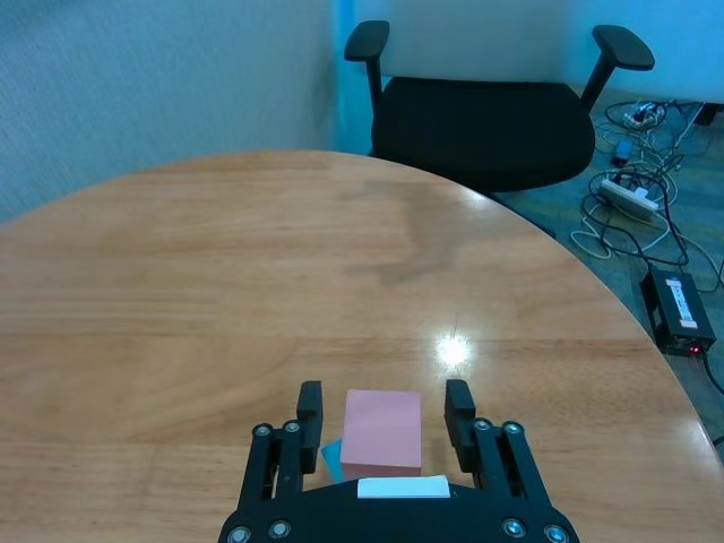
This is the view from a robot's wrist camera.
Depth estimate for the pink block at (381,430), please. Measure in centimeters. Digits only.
15.7
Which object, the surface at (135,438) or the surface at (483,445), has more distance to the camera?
surface at (135,438)
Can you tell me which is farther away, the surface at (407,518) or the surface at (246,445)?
surface at (246,445)
